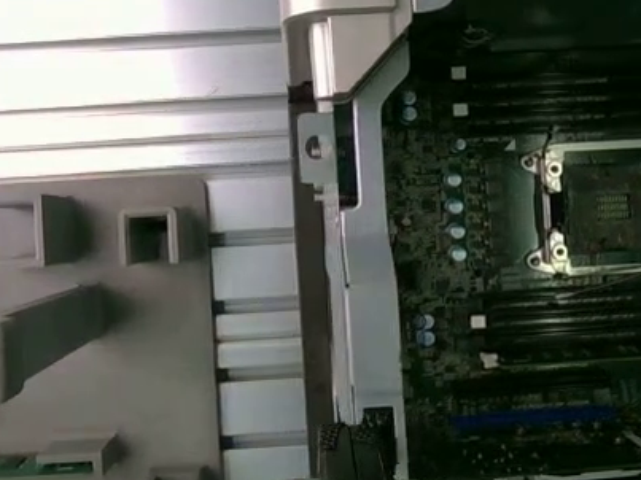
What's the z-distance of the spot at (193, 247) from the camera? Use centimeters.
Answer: 36.4 centimeters
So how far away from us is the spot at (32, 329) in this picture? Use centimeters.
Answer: 26.4 centimeters
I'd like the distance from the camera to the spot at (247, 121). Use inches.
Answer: 14.5 inches
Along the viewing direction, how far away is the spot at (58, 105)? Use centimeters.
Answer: 36.5 centimeters
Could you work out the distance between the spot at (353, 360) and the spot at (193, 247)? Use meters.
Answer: 0.184 meters
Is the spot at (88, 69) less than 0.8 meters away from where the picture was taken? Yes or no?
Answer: yes
